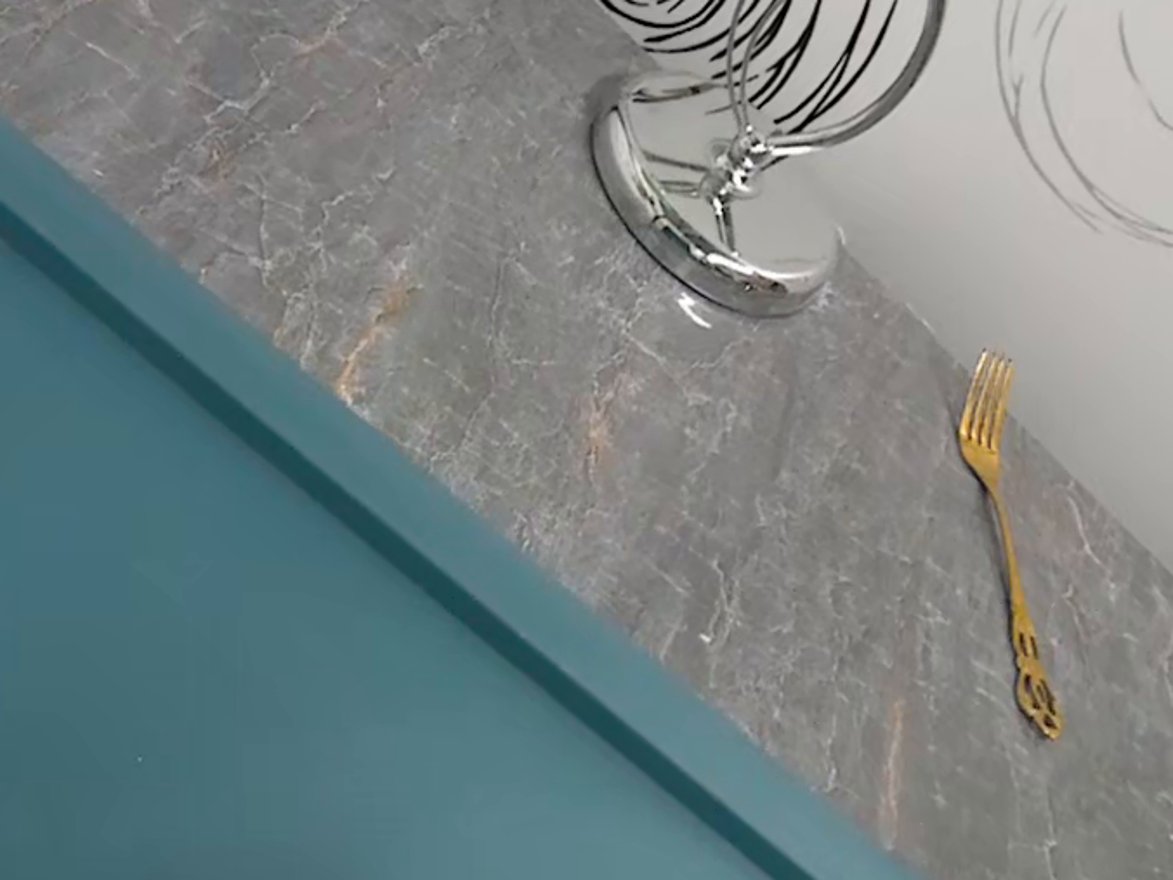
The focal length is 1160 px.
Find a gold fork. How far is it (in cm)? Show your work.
Pixel: (989, 374)
Opposite edges: (980, 358), (1029, 720)
Apparent size = √((1029 − 980)² + (720 − 358)²) = 365 px
Physical size ≈ 18.9 cm
Distance from the camera = focal length × physical size ÷ apparent size = 1160 × 18.9 ÷ 365 = 60.1 cm
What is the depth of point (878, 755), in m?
0.475
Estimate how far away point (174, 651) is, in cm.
11.6
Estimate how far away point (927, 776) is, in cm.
48.3
